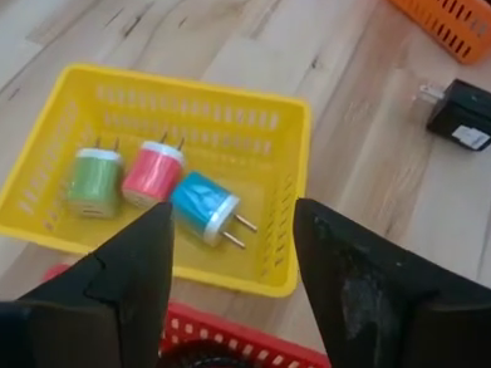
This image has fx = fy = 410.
How much more forward travel do the fingers need to be level with the blue plug at pixel (207, 206)? Report lengths in cm. Just the number.
11.0
Can you confirm the jaws are lined up with the pink plug at pixel (152, 171) to within 4cm? (Y/N)
N
What is the distance that the fingertips are from the yellow tray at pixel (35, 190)? Report lengths in cm. Just the number.
15.6
How far sideways must you move the gripper to be aligned with the green plug at pixel (94, 184)? Report lengths in cm. Just the number. Positive means right.
-7.3
the black plug at pixel (470, 117) less than 10cm from the end effector fingertips
(Y/N)
N
how much to nudge the hand left or right for the blue plug at pixel (207, 206)
Report lengths in cm. Just the number. Use signs: + is right.
-0.7
